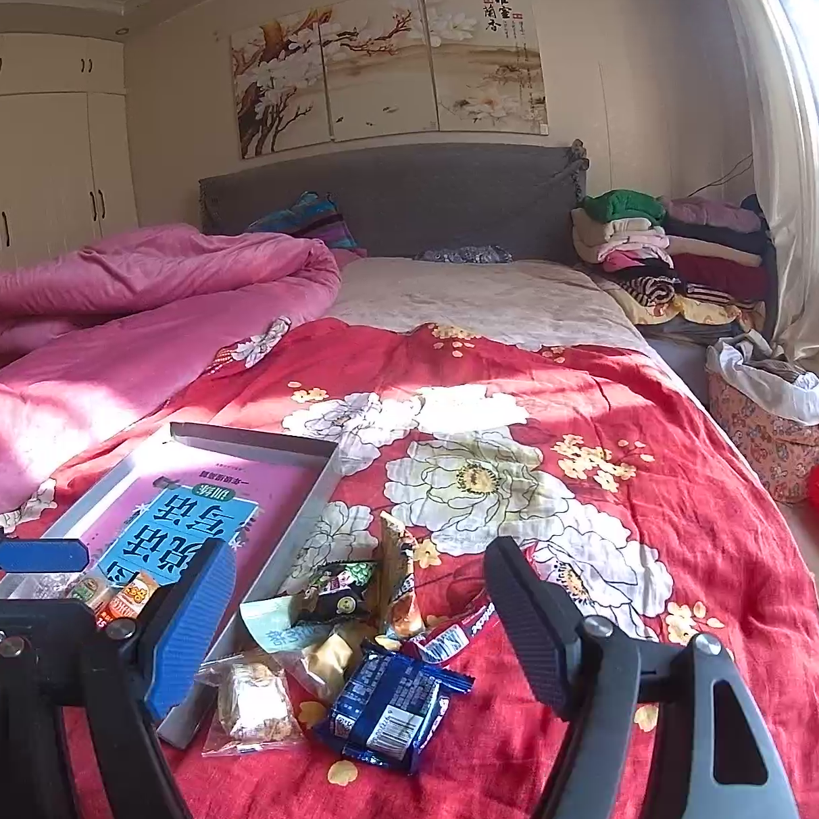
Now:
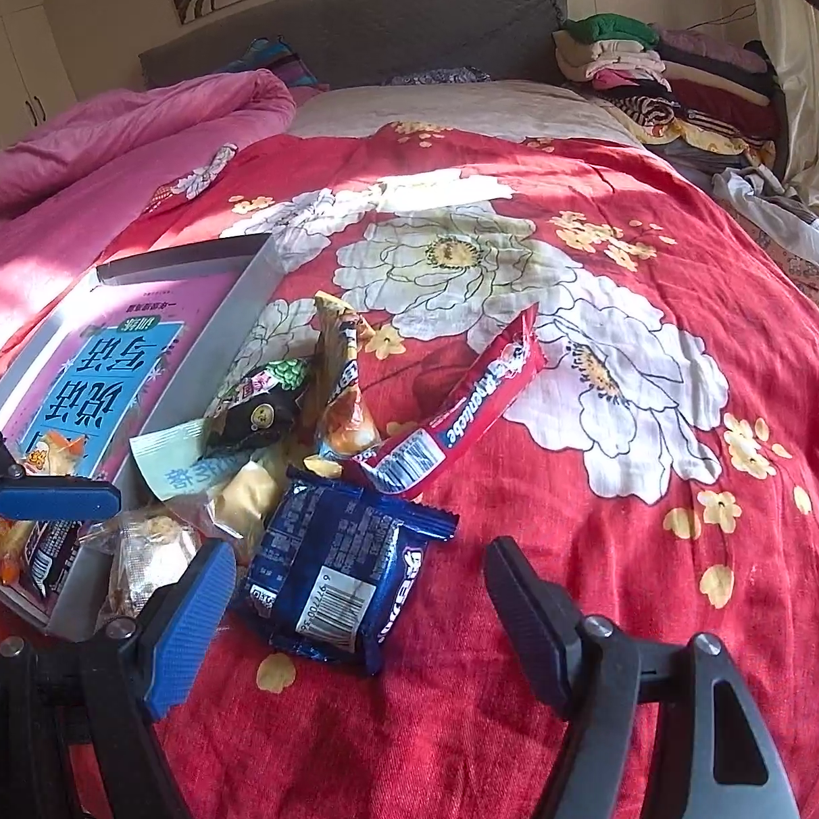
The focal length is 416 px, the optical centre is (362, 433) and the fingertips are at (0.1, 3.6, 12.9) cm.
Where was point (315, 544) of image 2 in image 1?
[383, 691]
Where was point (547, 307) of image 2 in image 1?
[544, 535]
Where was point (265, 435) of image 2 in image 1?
[346, 618]
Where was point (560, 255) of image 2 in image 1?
[559, 486]
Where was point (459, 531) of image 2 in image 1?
[474, 688]
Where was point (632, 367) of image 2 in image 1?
[599, 577]
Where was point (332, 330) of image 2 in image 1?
[394, 547]
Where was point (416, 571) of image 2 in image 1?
[444, 711]
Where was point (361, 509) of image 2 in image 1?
[415, 671]
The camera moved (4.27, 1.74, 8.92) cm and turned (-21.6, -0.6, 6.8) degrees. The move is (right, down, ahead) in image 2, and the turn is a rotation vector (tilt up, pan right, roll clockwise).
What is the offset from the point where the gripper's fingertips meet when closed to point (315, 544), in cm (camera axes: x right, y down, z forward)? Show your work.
Match in image 1: (383, 691)
Lens distortion: too large to triangulate
Estimated depth ≈ 14.5 cm
Right of the camera = (x − centre x) × depth ÷ focal length = (315 − 362) × 14.5 ÷ 416 = -1.6 cm
Down from the camera = (y − centre y) × depth ÷ focal length = (544 − 433) × 14.5 ÷ 416 = 3.9 cm
From the fingertips = (right, down, depth) − fingertips = (-1.6, 3.9, 14.5) − (0.1, 3.6, 12.9) = (-1.7, 0.3, 1.6) cm
Between the fingers? maybe
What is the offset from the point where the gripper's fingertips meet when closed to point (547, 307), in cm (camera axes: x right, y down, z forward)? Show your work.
Match in image 1: (544, 535)
Lens distortion: too large to triangulate
Estimated depth ≈ 20.1 cm
Right of the camera ≈ 10.0 cm
Down from the camera ≈ -6.8 cm
From the fingertips = (right, down, depth) − fingertips = (10.0, -6.8, 20.1) − (0.1, 3.6, 12.9) = (9.9, -10.4, 7.2) cm
Between the fingers? no
